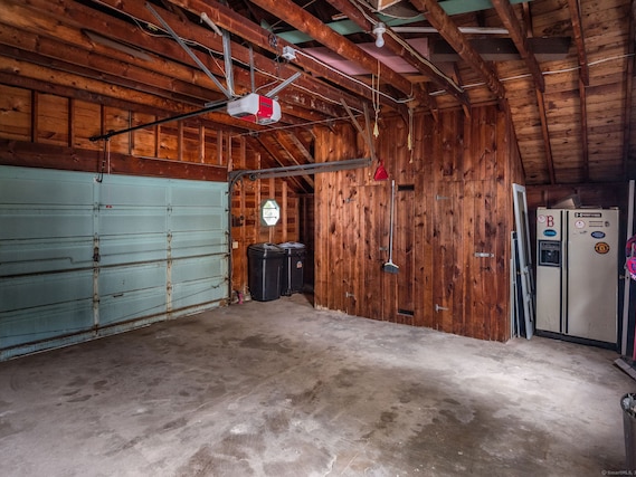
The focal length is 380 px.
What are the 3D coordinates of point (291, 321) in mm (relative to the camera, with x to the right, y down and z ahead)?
(-385, 1169, 5375)

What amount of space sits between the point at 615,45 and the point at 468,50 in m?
1.33

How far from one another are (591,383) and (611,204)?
2.70 meters

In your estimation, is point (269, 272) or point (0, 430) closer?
point (0, 430)

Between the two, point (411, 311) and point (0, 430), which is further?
point (411, 311)

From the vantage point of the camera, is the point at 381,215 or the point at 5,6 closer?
the point at 5,6

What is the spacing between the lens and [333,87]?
4.26 m

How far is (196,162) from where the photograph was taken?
5.73 m

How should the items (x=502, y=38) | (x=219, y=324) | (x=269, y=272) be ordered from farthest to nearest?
1. (x=269, y=272)
2. (x=219, y=324)
3. (x=502, y=38)

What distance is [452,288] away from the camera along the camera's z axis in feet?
16.0

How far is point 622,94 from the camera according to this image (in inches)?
150

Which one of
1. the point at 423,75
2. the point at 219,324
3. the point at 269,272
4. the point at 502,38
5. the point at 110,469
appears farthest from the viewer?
the point at 269,272

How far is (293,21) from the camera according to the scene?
2570 mm

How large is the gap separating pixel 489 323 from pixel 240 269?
13.1 ft

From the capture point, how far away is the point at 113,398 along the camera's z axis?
9.96 feet

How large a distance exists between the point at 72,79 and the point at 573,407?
18.0 ft

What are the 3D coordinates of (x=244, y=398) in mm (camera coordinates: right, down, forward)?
(-604, 1302, 3083)

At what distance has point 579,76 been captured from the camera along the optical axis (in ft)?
11.9

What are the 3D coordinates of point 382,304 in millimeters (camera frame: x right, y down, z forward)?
(906, 930, 5416)

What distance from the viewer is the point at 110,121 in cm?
472

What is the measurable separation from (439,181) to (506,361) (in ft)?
7.36

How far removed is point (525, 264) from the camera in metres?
5.05

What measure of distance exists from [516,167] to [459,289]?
5.58 ft
